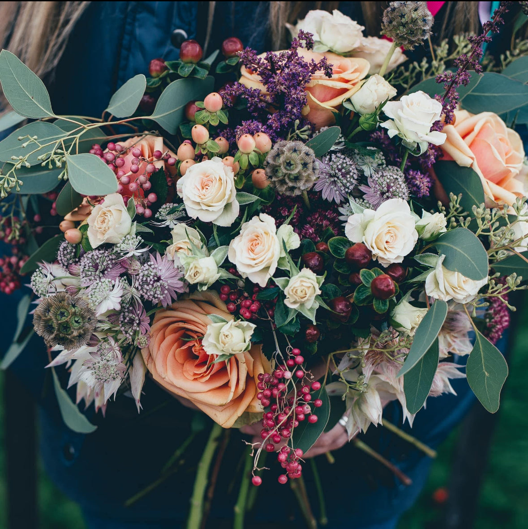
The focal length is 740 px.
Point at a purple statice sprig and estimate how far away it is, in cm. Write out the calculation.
Pixel: (278, 84)
Edge pixels: (254, 117), (312, 36)
Apparent size = √((312 − 254)² + (117 − 36)²) = 100 px
Real size ≈ 6.3 cm
Distance = focal length × real size ÷ apparent size = 740 × 6.3 ÷ 100 = 46.6 cm
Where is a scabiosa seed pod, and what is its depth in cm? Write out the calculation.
Pixel: (64, 320)
Edge pixels: (34, 313), (94, 328)
Apparent size = √((94 − 34)² + (328 − 313)²) = 62 px
Real size ≈ 3.6 cm
Distance = focal length × real size ÷ apparent size = 740 × 3.6 ÷ 62 = 43.0 cm
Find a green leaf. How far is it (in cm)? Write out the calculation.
Pixel: (487, 372)
Edge pixels: (477, 330), (491, 412)
Apparent size = √((491 − 477)² + (412 − 330)²) = 83 px
Real size ≈ 5.1 cm
Distance = focal length × real size ÷ apparent size = 740 × 5.1 ÷ 83 = 45.5 cm
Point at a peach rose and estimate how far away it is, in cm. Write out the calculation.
Pixel: (199, 365)
Edge pixels: (159, 311), (249, 411)
Apparent size = √((249 − 159)² + (411 − 311)²) = 135 px
Real size ≈ 8.3 cm
Distance = focal length × real size ÷ apparent size = 740 × 8.3 ÷ 135 = 45.5 cm
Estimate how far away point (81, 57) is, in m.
0.563
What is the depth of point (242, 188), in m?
0.454
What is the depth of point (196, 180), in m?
0.430
